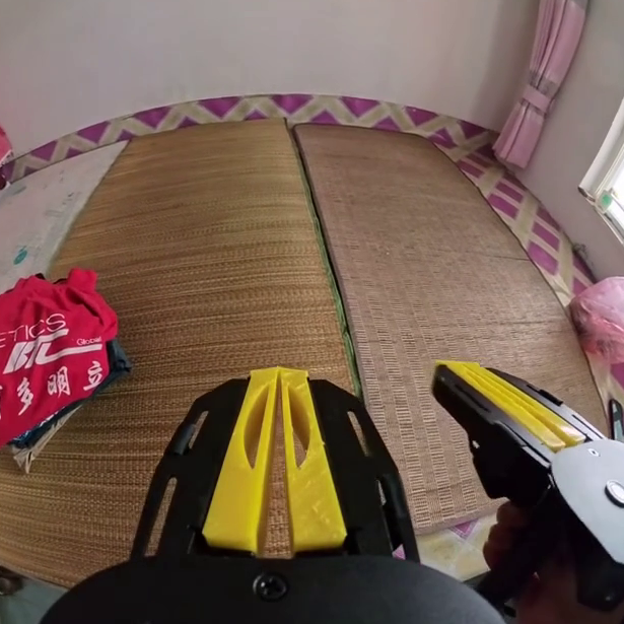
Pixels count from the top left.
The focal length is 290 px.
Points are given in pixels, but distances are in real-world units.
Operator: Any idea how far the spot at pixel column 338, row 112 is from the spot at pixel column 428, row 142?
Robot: around 0.67 m
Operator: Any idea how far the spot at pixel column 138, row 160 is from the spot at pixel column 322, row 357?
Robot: around 1.48 m
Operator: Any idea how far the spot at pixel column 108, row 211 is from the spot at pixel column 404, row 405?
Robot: around 1.34 m
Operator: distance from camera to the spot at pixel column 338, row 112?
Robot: around 1.72 m
